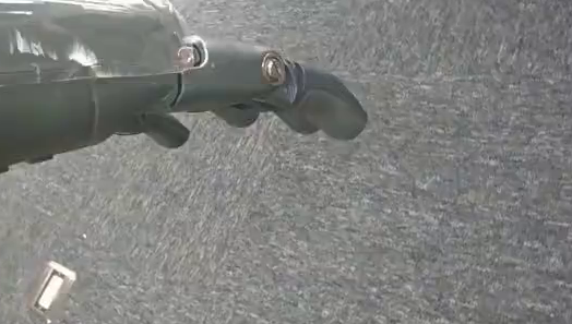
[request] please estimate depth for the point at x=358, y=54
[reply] It's 0.901m away.
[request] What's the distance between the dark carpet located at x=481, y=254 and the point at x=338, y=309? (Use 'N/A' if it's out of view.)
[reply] The distance is about 0.195m.
